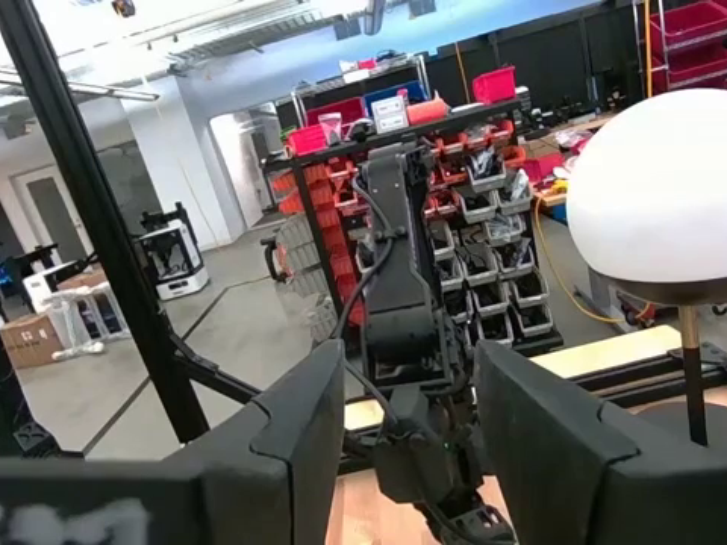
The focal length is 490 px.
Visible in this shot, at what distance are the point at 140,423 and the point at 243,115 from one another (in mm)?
3764

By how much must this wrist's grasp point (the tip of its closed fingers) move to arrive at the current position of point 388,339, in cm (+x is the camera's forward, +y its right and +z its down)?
(31.5, 1.2, 3.9)

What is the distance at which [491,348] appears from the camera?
0.326ft

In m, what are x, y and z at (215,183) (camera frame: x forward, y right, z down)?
(5.579, -1.684, -1.010)

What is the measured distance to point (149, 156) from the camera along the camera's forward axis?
542.6 cm

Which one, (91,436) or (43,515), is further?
(91,436)

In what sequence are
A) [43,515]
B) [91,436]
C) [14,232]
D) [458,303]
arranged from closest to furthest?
[43,515] → [458,303] → [91,436] → [14,232]

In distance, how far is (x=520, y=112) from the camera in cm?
221.0

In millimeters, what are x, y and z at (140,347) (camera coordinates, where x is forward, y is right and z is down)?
(621, -285, 96)

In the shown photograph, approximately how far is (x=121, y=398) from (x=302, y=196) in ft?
6.192

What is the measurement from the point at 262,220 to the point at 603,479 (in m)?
5.838

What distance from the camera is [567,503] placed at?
0.067 metres

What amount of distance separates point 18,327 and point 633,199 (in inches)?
199.41

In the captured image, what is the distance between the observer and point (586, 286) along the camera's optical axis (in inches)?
115.19

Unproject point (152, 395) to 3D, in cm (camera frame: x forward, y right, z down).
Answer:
(313.6, -136.4, 79.6)

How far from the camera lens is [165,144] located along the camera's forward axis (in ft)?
17.811

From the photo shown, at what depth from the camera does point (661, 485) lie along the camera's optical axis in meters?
0.050

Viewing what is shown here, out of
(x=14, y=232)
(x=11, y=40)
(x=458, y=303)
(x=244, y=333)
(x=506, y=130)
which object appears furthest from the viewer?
(x=14, y=232)

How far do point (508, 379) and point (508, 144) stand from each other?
217.0cm

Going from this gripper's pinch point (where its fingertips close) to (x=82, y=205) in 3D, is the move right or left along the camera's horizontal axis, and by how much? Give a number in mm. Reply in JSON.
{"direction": "left", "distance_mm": 348}

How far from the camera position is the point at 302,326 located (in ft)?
11.799

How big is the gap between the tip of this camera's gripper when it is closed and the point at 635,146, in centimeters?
41.1

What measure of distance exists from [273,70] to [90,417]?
394.7 cm

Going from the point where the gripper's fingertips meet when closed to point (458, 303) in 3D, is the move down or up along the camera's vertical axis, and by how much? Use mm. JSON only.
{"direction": "down", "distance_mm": 126}

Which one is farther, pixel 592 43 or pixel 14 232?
pixel 14 232

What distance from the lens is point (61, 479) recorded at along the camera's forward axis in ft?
0.112

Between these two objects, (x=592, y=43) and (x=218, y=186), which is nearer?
(x=592, y=43)
